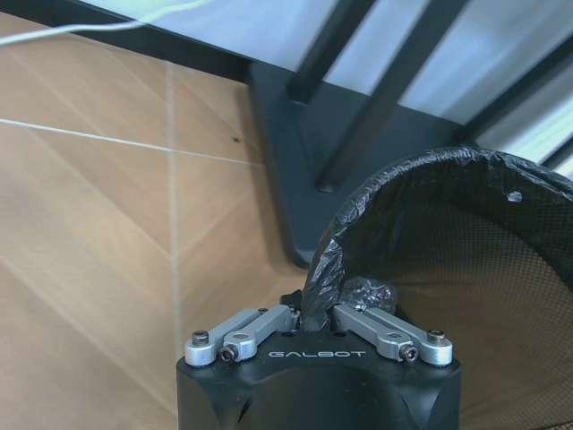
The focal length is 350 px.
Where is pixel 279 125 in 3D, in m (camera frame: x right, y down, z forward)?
(-0.015, -0.163, 0.624)

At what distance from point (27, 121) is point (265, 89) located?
38.2cm

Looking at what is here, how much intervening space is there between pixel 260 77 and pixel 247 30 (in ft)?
0.340

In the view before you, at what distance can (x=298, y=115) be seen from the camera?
2.170 feet

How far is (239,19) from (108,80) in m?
0.266

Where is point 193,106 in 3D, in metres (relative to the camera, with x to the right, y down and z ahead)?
(-0.182, -0.216, 0.677)

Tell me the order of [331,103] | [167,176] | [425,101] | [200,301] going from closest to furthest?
[200,301] < [167,176] < [331,103] < [425,101]

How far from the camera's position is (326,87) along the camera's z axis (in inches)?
30.35

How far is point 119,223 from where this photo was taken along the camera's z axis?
1.612 feet

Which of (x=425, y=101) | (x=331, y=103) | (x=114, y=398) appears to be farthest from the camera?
(x=425, y=101)

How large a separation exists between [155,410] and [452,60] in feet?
3.059

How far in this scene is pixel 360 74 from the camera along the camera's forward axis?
836mm

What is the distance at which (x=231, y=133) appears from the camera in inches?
26.99

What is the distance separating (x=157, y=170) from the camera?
0.566 meters

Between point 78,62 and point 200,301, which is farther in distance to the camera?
point 78,62

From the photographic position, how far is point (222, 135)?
0.671 m

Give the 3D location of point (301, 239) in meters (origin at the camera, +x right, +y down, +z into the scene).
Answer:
(0.019, 0.031, 0.509)

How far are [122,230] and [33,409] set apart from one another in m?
0.224

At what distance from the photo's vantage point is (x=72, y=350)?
1.275 ft

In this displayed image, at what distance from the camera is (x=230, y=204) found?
59.8cm

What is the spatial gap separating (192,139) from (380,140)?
0.395m

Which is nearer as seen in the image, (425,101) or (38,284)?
(38,284)
